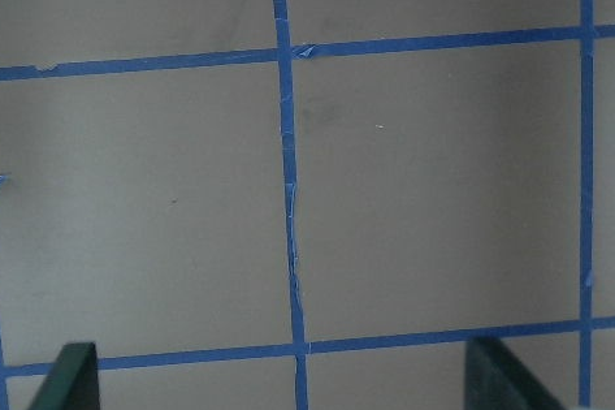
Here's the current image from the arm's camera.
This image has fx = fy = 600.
How far must you still advance to be level with the blue tape grid at (587, 33)? -> 0.321 m
Gripper needs to face the blue tape grid at (587, 33). What's the shift across and up/down? -> 0.259 m right and 0.105 m up
